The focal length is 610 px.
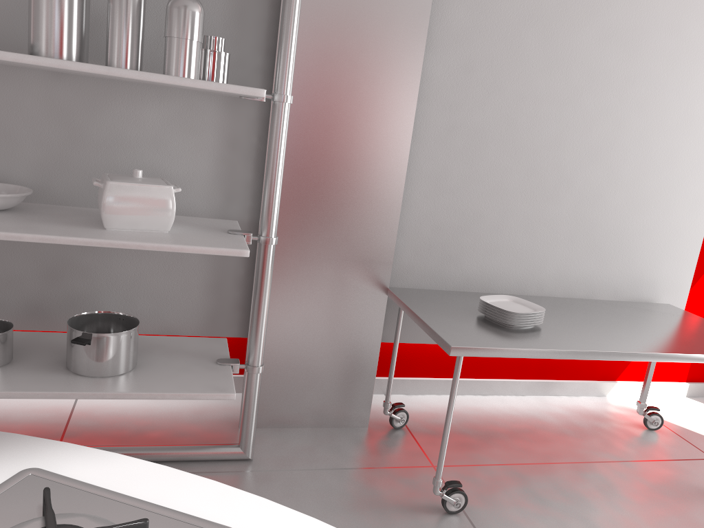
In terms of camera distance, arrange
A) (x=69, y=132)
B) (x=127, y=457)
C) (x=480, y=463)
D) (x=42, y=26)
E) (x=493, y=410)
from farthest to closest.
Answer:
1. (x=493, y=410)
2. (x=480, y=463)
3. (x=69, y=132)
4. (x=42, y=26)
5. (x=127, y=457)

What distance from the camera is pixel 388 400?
280 centimetres

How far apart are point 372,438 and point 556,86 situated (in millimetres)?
1795

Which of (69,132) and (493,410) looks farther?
(493,410)

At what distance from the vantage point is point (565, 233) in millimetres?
2948

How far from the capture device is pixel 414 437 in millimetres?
2823

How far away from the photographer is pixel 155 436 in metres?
2.54

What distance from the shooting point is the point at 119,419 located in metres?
2.63

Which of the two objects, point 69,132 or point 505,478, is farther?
point 505,478

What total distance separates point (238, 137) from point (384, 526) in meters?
1.58

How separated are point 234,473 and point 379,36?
181 centimetres

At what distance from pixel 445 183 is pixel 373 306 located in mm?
633

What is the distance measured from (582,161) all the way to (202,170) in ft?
5.72

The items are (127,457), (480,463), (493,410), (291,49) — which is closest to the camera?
(127,457)

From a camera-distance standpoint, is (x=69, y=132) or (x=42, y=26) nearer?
(x=42, y=26)

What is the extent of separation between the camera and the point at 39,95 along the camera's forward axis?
2239 mm

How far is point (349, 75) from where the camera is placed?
2.43 meters

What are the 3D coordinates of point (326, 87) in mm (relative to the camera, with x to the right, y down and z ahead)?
(-100, -701, 2424)

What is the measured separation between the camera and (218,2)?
2.31 meters

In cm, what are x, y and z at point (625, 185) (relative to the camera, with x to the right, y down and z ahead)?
(133, -38, 297)

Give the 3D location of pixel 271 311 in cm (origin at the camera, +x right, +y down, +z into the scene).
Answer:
(-34, 20, 260)

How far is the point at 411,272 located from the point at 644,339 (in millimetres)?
1002

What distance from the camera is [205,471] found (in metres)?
2.34
